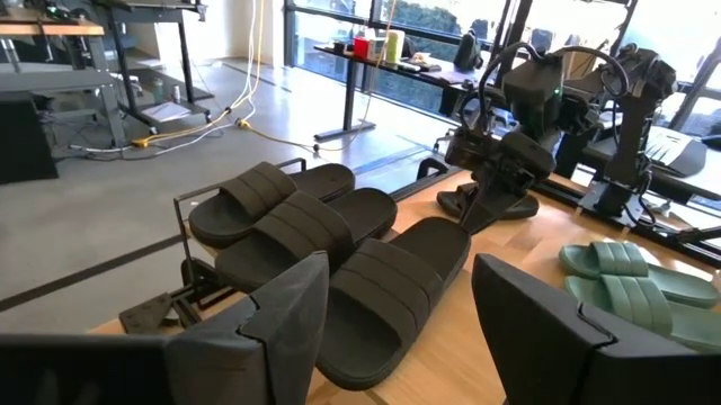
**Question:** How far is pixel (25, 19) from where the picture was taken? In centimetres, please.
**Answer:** 213.5 centimetres, roughly.

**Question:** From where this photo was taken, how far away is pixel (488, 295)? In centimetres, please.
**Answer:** Around 9.0 centimetres.

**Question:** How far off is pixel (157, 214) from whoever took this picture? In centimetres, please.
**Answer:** I'd say 204.8 centimetres.

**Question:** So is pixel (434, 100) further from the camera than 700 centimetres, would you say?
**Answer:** no

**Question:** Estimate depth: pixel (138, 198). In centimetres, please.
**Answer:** Close to 215.5 centimetres.

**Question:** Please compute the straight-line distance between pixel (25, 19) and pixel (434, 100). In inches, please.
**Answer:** It's about 123.7 inches.

